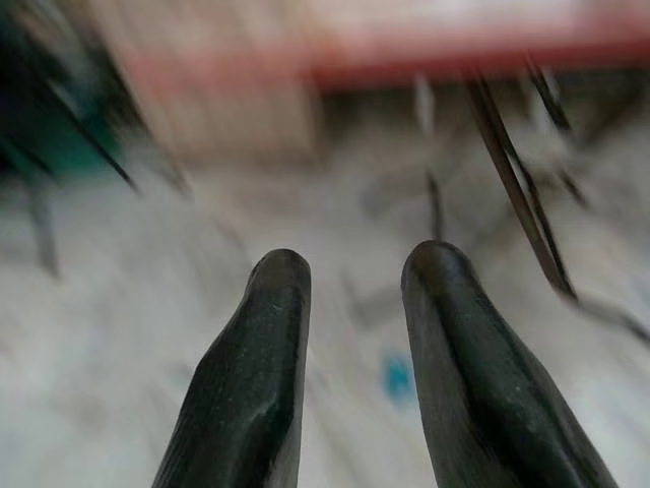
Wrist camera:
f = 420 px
**Question:** the spot at [538, 233] vs the spot at [626, 325], which is further away
**Answer:** The spot at [626, 325] is the farther one.

**Question:** the spot at [125, 438] vs the spot at [498, 323], which is further away
**Answer:** The spot at [125, 438] is the farther one.

**Question:** the spot at [373, 386] vs the spot at [503, 163], which is further away
**Answer:** The spot at [373, 386] is the farther one.

**Question:** what's the real distance the spot at [503, 163] to the spot at [373, 386]
In cm, please.
**Answer:** Estimated: 51.6 centimetres.

